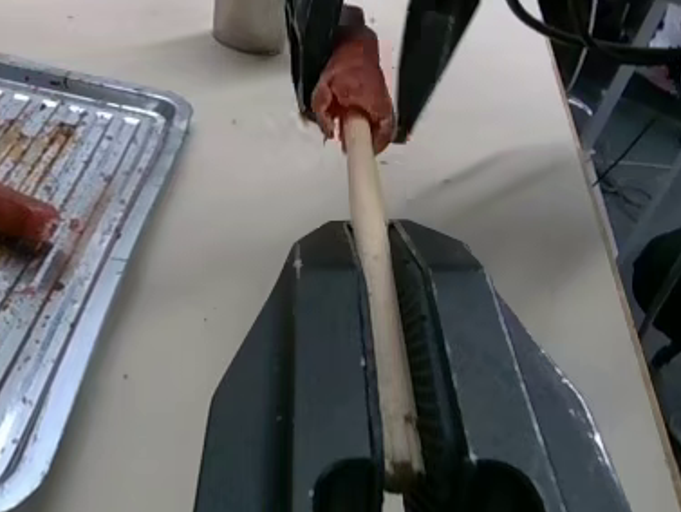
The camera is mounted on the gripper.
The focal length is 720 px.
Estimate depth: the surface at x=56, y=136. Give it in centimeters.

31.1cm.

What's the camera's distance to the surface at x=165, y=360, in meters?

0.226m.

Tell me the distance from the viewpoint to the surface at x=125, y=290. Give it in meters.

0.247m.

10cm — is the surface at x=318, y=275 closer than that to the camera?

Yes.

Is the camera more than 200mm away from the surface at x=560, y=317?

Yes.

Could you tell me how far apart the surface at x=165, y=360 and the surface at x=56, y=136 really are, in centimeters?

14.0cm.

